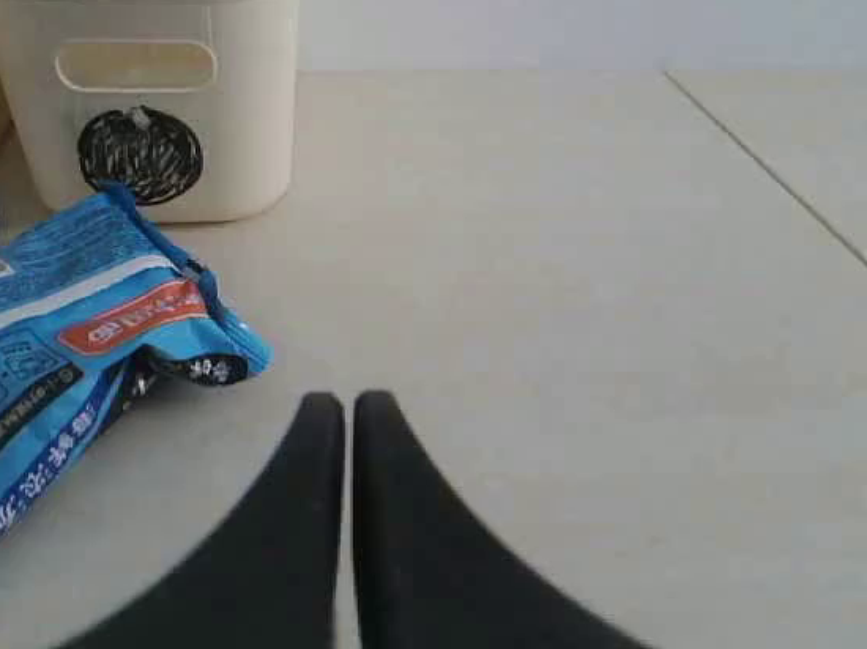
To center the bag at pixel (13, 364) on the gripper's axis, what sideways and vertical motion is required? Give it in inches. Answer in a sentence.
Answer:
To center the bag at pixel (13, 364) on the tool axis, the gripper moves 5.3 inches left and 3.3 inches down.
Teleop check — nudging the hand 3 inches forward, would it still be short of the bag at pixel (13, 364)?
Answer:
yes
